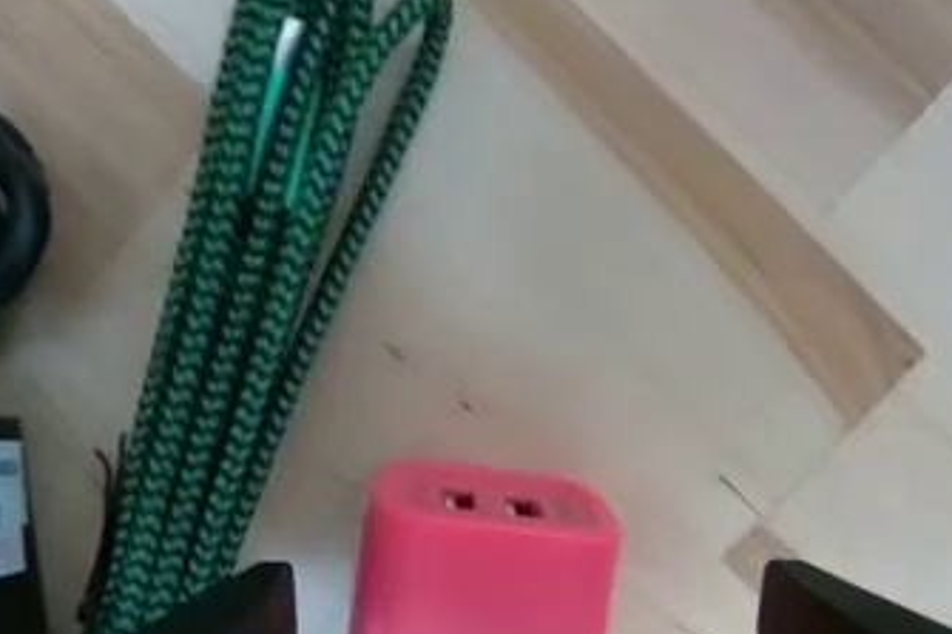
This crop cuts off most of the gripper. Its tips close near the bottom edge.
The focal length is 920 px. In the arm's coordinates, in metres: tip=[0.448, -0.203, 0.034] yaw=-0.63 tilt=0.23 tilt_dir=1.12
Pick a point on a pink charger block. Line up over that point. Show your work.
Pink charger block: pixel (470, 632)
Where the gripper would land: (536, 598)
Offset right in the image ≈ -0.008 m
Offset up in the image ≈ -0.004 m
Image right, in the arm's axes = (cos(yaw), sin(yaw)) = (cos(-0.63), sin(-0.63)) = (0.808, -0.589)
Image up, in the arm's axes = (-sin(yaw), cos(yaw)) = (0.589, 0.808)
Move = offset right × image right + offset up × image up = -0.008 × (0.808, -0.589) + (-0.004) × (0.589, 0.808) = (-0.009, 0.001) m
Goal = tip + move = (0.448, -0.203) + (-0.009, 0.001) = (0.439, -0.202) m
Length of the move = √((-0.009)² + 0.001²) = 0.009 m
Lined up to begin with (within 0.02 m)? 0.009 < 0.02, so yes
